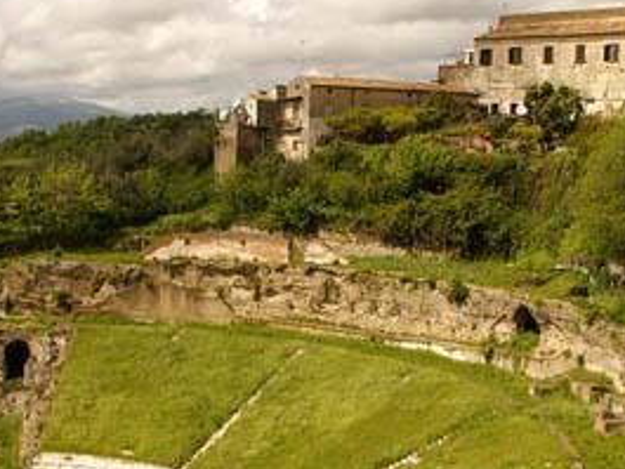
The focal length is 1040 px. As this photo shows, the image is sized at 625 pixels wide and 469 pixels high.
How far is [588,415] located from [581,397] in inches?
74.1

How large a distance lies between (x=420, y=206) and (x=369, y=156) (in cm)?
646

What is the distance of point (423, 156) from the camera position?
1876 inches

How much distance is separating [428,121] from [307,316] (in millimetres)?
15805

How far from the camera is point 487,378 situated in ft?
116

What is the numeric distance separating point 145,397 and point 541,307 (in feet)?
46.9

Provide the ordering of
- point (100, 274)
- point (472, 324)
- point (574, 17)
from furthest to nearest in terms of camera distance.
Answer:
point (574, 17) > point (100, 274) > point (472, 324)

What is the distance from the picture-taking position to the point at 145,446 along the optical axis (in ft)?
111

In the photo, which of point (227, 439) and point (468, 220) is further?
point (468, 220)

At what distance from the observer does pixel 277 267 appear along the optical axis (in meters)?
44.1

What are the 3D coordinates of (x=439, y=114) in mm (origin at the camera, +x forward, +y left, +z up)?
(54731, -6565, 6179)

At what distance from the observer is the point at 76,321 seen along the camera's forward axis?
4365 centimetres

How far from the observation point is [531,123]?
167 feet

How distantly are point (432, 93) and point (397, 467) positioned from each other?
1249 inches

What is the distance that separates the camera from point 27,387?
39.6 metres

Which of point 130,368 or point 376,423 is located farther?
point 130,368

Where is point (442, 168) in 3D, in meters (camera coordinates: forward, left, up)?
(46.95, -5.76, 2.91)

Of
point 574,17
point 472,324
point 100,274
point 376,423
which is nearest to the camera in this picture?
point 376,423

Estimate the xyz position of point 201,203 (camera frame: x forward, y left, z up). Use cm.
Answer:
(5707, 608, 166)

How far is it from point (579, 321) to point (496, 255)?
1045 cm

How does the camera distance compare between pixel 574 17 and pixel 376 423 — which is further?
pixel 574 17

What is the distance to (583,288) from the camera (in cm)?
3691

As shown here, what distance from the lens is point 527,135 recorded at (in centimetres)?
4913
